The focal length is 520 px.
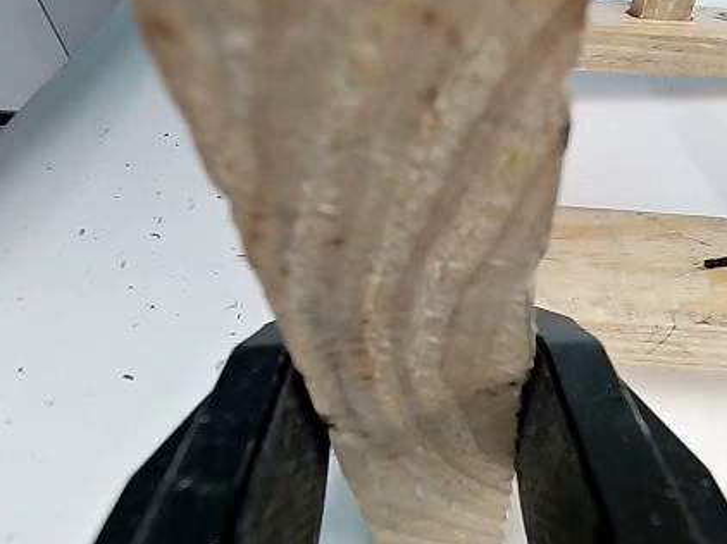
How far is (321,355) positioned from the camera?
0.211 feet

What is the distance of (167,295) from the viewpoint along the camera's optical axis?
16.5 centimetres

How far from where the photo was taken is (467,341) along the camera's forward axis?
64mm

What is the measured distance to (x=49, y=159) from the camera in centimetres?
21.4

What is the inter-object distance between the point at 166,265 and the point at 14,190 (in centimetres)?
7.3

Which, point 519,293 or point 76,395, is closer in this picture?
point 519,293

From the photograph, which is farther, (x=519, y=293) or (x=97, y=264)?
(x=97, y=264)

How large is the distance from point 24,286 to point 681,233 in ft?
0.62

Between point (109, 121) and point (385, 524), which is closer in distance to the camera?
point (385, 524)

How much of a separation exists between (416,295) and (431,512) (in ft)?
0.16

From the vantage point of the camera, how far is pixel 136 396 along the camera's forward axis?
0.14m

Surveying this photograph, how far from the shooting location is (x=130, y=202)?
197mm

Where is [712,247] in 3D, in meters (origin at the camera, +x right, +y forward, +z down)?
(0.088, 0.126, -0.006)

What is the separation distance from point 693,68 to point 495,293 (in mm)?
227

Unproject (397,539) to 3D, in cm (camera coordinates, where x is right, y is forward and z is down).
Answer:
(0.6, 9.5, 5.0)

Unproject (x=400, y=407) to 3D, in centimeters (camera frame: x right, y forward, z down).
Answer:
(0.5, 7.0, 1.8)

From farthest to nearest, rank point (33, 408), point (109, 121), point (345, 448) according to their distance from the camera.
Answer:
point (109, 121) > point (33, 408) > point (345, 448)

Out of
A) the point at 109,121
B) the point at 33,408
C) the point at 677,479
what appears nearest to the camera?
the point at 677,479

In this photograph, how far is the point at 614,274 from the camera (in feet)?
0.40

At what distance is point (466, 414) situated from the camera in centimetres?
7.1

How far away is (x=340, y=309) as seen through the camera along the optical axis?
0.199 feet

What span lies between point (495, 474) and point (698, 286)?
73mm
